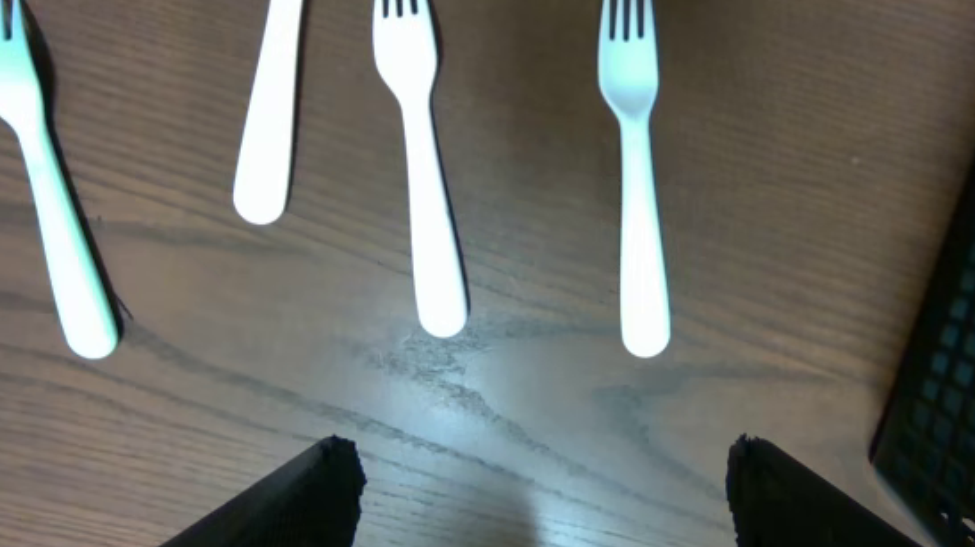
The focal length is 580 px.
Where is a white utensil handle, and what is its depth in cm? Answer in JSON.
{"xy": [644, 261], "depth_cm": 25.9}
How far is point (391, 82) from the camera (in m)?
0.24
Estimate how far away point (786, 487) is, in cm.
7.5
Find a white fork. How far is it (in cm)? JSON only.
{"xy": [2, 68], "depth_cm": 23.6}
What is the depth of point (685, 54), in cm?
24.9
